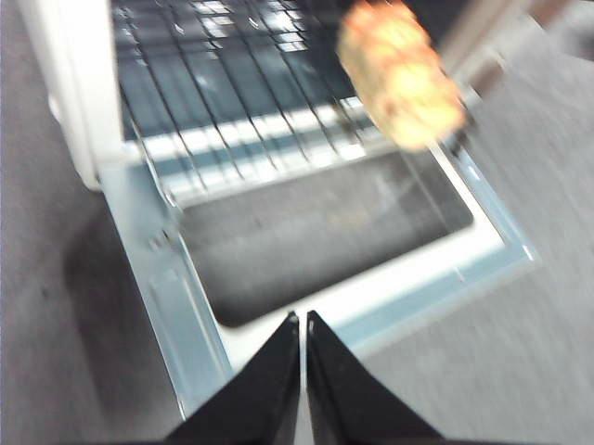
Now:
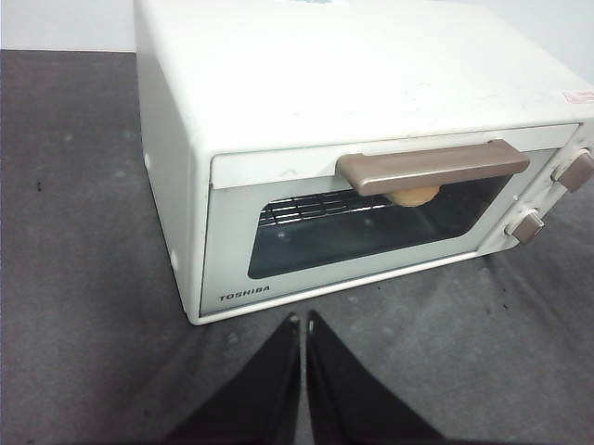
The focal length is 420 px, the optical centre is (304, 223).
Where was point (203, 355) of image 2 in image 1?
[109, 224]
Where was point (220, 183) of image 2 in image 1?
out of view
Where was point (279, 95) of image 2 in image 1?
out of view
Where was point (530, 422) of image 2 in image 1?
hidden
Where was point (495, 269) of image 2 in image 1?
hidden
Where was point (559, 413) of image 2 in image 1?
hidden
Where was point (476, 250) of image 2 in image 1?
hidden
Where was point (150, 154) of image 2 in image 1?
out of view
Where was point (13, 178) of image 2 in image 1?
out of view
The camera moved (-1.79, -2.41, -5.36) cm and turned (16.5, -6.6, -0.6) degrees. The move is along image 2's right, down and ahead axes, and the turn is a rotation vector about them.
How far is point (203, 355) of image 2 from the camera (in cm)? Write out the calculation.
Match in image 1: (109, 224)
Lens distortion: small
Without the rotation = (109, 224) rotated by (-16.5, 6.6, 0.6) degrees = (158, 344)
Shift in x = 158 - 203 = -45 px
Pixels from centre = 158 - 304 = -146 px
Depth = (focal length * move right - pixels from centre * move ahead) / shift = (420 * (-1.79) - (-146) * (-5.36)) / (-45) = (-751.8 - 782.56) / (-45) = -1534.36 / (-45) = 34.1 cm
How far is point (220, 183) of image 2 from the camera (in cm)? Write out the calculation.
Match in image 1: out of view, so can't triangulate
Depth ≈ 22.6 cm
